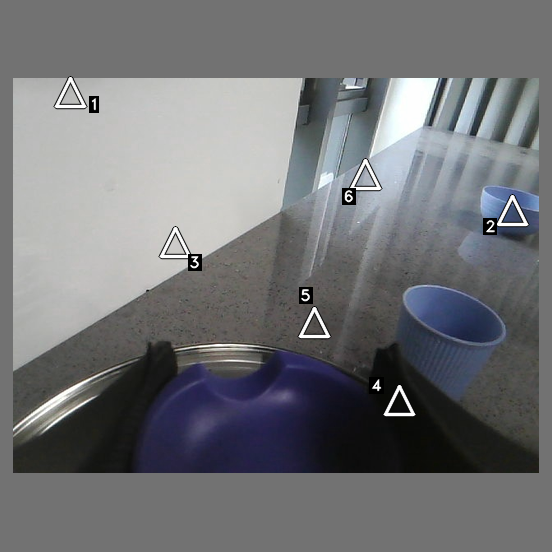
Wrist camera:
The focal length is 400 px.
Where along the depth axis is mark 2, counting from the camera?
About 77 centimeters.

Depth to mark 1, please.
Roughly 30 centimeters from the viewpoint.

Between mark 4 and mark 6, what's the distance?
roughly 102 centimeters

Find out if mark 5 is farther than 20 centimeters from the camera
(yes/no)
yes

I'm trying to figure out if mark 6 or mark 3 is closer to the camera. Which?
It's mark 3.

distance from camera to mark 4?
Close to 9 centimeters.

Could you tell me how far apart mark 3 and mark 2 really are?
Around 63 centimeters.

